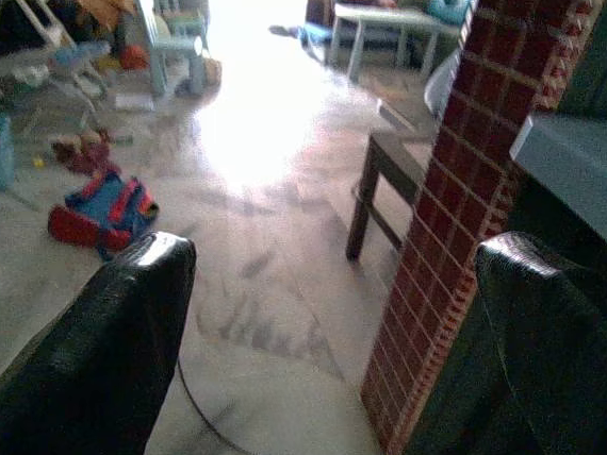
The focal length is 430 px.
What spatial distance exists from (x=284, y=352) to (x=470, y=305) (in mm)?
544

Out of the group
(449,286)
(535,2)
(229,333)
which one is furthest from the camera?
(229,333)

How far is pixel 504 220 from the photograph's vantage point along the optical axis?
0.489 metres

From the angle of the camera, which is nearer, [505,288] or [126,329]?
[126,329]

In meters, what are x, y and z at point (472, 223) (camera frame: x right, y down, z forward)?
(0.206, -0.005, 0.527)

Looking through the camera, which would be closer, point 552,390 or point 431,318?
point 552,390

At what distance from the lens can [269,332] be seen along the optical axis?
105.0 cm

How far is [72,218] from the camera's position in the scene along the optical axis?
1219 mm

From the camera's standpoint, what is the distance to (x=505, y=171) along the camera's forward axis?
47.0 cm

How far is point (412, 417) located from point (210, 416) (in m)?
0.404

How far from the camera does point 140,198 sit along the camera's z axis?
139.2 centimetres

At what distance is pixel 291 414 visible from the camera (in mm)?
892

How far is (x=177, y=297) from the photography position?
90 millimetres

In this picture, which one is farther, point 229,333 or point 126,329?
point 229,333

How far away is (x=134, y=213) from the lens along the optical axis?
4.340 feet

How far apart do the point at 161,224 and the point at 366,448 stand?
0.886 meters

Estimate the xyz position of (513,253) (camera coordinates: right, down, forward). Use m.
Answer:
(0.043, 0.005, 0.088)

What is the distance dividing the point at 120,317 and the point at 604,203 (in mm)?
351

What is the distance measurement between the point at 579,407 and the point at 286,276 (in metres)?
1.158

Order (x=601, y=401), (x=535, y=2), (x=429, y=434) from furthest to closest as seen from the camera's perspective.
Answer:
1. (x=429, y=434)
2. (x=535, y=2)
3. (x=601, y=401)

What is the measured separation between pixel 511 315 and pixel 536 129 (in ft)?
1.135

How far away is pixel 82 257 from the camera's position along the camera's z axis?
1199mm

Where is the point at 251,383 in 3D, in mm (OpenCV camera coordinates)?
(-112, 337, 938)
